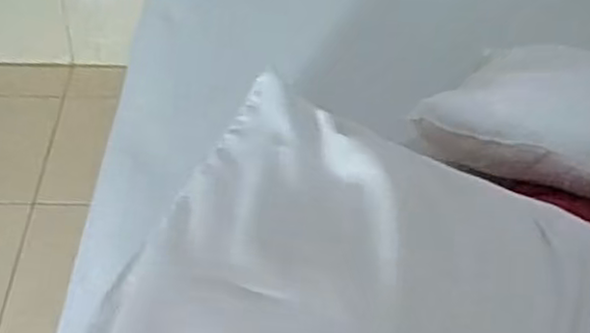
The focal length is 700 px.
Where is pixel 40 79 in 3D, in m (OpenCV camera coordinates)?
(-0.728, -0.249, 1.973)

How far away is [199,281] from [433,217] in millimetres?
212

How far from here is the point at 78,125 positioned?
5.921 ft

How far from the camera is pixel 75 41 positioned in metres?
1.977

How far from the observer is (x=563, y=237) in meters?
0.642

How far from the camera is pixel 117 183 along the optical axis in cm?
85.7

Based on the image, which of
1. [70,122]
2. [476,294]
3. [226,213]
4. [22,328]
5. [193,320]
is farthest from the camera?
[70,122]

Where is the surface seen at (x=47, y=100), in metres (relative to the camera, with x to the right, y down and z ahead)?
(-0.676, -0.179, 1.881)

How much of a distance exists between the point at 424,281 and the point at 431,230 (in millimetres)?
68

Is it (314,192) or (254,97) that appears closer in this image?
(314,192)

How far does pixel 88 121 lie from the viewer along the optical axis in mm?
1820

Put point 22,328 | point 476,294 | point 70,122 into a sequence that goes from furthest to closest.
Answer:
1. point 70,122
2. point 22,328
3. point 476,294

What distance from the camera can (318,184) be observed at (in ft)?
2.059

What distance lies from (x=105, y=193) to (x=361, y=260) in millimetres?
424

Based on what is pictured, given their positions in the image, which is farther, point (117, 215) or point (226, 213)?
point (117, 215)

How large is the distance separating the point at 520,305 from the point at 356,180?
0.559 feet

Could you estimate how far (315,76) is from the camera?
3.996 ft

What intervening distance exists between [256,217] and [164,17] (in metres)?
0.559

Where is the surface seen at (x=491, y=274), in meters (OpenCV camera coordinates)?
(0.157, 0.087, 0.569)

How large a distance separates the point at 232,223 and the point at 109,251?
0.251m

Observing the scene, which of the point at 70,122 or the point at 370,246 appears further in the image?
the point at 70,122

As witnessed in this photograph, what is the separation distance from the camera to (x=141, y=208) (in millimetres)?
827

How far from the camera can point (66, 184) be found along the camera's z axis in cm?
164.2
